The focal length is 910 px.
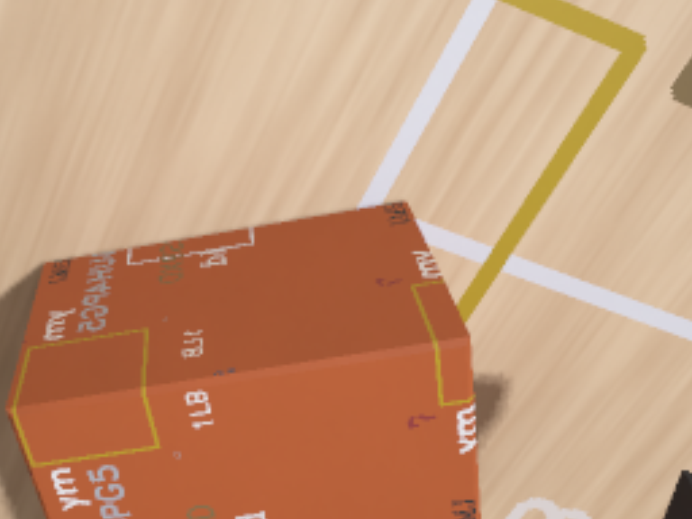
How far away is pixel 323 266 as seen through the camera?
5.38 inches

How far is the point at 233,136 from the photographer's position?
0.142 m

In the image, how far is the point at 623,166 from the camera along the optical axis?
15.5 centimetres

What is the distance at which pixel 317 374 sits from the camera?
11.8 centimetres

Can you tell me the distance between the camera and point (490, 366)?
0.564ft

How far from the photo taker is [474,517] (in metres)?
0.134

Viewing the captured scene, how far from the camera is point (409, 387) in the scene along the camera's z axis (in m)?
0.121

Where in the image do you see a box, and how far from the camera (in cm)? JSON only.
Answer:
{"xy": [260, 466], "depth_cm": 12.4}
